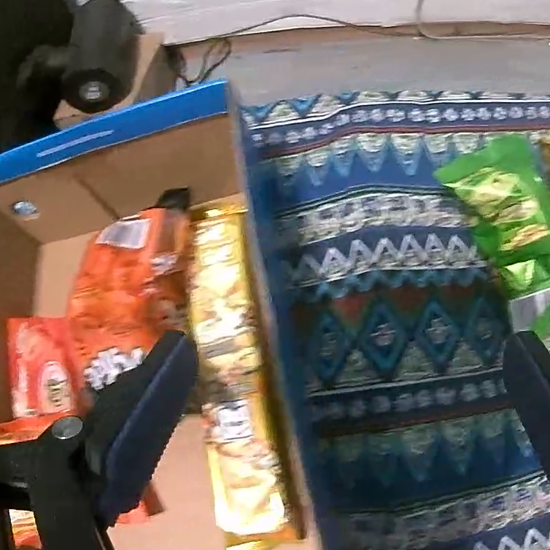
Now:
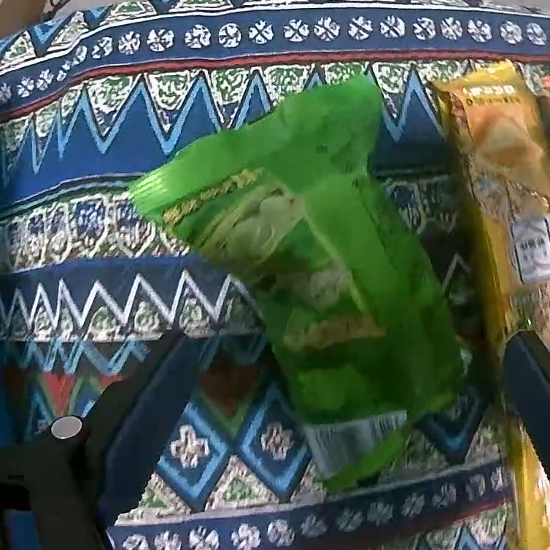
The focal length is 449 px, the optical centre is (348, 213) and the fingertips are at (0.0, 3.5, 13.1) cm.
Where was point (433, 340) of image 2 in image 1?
out of view
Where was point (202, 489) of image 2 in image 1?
[445, 358]
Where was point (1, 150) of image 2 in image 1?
[276, 174]
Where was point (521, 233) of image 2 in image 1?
out of view
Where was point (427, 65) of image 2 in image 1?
[535, 132]
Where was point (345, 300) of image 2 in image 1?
[535, 216]
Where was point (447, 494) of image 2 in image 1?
out of view
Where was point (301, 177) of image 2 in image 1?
[513, 168]
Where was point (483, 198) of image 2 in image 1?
out of view
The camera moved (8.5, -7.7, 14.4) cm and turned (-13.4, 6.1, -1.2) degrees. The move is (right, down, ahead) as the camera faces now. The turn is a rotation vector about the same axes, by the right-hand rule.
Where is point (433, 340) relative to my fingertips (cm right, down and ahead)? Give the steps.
In image 1: out of view, so can't triangulate
Depth ~ 12.8 cm
Right of the camera ~ 2.5 cm
Down from the camera ~ 3.8 cm
From the fingertips = (right, down, depth) - fingertips = (2.5, 3.8, 12.8) - (0.0, 3.5, 13.1) = (2.5, 0.3, -0.3) cm
Is that point where the fingertips would close? maybe
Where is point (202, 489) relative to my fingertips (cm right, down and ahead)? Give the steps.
In image 1: (445, 358)
Lens distortion: too large to triangulate
Depth ~ 14.0 cm
Right of the camera ~ -5.5 cm
Down from the camera ~ 10.4 cm
From the fingertips = (right, down, depth) - fingertips = (-5.5, 10.4, 14.0) - (0.0, 3.5, 13.1) = (-5.5, 6.9, 0.9) cm
Is that point where the fingertips would close? no
